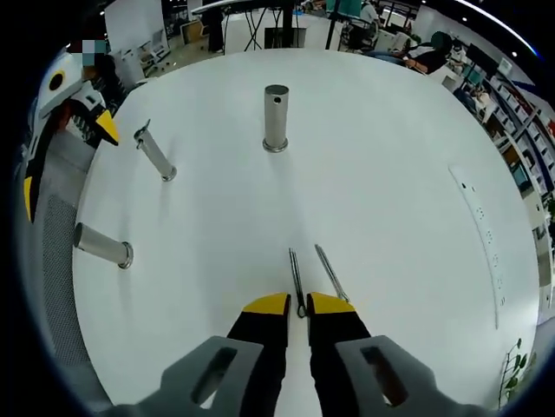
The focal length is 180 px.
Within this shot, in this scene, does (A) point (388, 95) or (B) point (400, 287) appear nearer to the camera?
(B) point (400, 287)

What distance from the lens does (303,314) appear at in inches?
4.61

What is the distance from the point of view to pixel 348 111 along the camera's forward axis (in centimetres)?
21.5

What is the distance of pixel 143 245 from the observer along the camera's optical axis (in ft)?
0.416

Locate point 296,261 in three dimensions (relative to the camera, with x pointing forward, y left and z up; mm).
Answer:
(133, -5, -35)

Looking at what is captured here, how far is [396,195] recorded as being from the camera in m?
0.164

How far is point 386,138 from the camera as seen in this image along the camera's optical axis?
0.654 feet

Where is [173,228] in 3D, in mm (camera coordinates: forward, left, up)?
(136, 99, -14)

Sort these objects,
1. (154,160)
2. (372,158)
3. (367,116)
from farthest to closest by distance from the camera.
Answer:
(367,116) → (372,158) → (154,160)

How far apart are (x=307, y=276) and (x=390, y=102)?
0.321 metres

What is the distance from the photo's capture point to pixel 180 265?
12.4 cm

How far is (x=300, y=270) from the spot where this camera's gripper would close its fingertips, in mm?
21

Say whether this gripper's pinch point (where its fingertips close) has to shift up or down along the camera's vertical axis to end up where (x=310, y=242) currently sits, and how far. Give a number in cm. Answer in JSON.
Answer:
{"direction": "up", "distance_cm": 3.9}

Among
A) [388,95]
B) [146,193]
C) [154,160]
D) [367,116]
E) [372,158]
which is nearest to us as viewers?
[154,160]

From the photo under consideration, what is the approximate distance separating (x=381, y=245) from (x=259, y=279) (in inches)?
4.05

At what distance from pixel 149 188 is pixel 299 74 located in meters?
0.294

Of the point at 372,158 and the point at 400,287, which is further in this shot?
the point at 372,158

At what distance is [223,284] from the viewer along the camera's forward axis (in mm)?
122

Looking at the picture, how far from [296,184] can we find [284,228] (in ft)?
0.139

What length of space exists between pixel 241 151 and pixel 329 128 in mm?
104

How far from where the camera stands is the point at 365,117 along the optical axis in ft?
0.701

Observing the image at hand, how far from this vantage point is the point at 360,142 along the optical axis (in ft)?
0.624

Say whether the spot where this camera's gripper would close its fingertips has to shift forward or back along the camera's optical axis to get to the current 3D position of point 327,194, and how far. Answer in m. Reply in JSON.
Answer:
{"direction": "forward", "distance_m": 0.033}

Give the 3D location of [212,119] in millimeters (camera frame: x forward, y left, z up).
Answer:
(194, 96, 116)

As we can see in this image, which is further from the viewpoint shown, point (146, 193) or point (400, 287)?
point (146, 193)

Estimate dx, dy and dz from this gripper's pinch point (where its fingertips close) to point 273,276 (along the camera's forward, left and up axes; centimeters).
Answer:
(0.2, 1.5, 1.6)

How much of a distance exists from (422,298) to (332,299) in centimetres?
10.5
